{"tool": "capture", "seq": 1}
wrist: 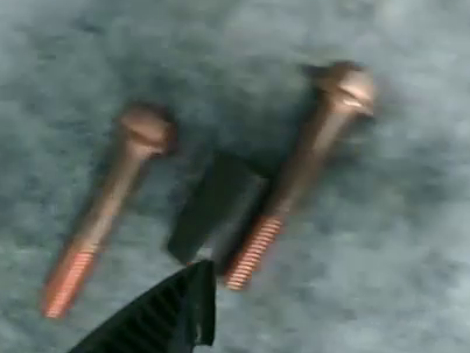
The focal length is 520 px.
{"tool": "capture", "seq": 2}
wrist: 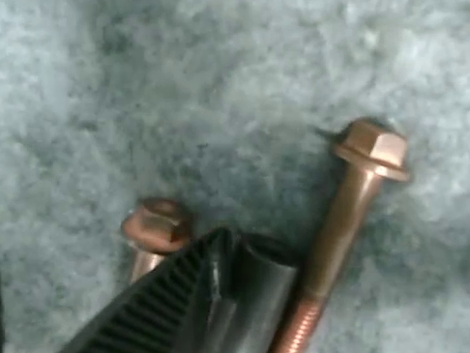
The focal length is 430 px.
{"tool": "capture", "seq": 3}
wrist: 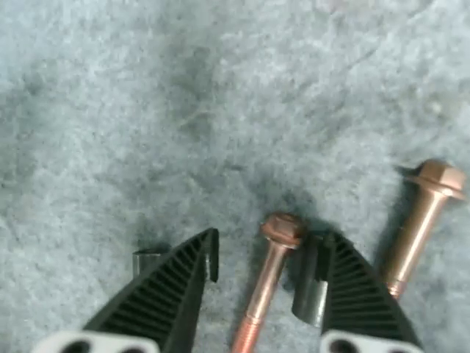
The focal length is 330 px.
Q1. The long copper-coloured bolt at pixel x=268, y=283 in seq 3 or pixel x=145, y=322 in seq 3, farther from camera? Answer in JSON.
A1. {"value": "long copper-coloured bolt at pixel x=268, y=283 in seq 3"}

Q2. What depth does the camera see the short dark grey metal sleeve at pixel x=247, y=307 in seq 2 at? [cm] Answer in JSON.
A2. {"value_cm": 10.7}

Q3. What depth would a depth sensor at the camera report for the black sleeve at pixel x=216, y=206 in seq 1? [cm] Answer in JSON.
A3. {"value_cm": 14.6}

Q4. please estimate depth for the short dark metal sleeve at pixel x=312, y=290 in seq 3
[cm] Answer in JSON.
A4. {"value_cm": 12.5}

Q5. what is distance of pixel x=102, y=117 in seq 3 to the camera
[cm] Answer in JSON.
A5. {"value_cm": 17.5}

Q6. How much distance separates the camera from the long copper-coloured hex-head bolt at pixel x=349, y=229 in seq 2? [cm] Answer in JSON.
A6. {"value_cm": 10.7}

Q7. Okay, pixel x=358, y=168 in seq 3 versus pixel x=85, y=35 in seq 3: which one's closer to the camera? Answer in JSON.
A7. {"value": "pixel x=358, y=168 in seq 3"}

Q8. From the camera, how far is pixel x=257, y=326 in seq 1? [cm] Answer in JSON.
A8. {"value_cm": 15.5}

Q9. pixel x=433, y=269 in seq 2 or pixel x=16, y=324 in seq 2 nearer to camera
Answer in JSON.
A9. {"value": "pixel x=433, y=269 in seq 2"}

